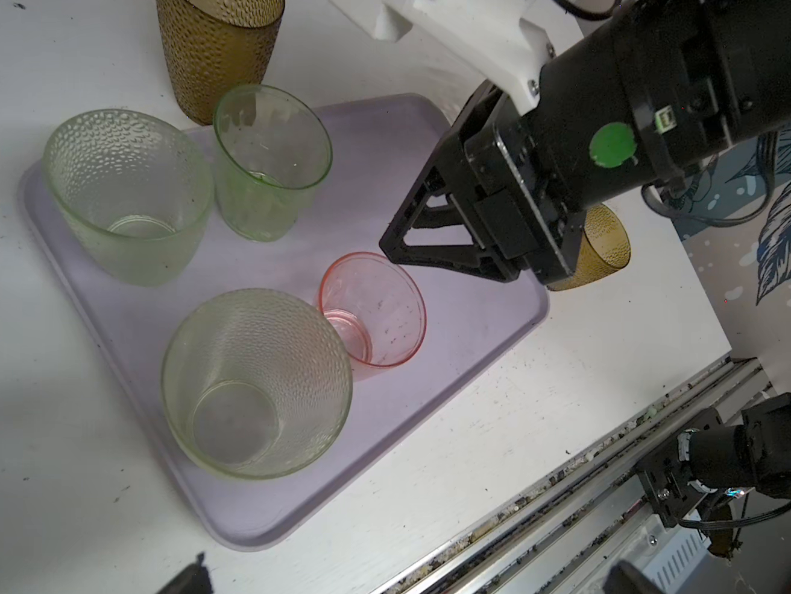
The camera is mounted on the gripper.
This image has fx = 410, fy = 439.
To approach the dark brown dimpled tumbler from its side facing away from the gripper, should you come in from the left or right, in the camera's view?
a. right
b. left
b
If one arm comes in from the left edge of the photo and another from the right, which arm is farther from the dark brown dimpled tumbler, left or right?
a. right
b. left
a
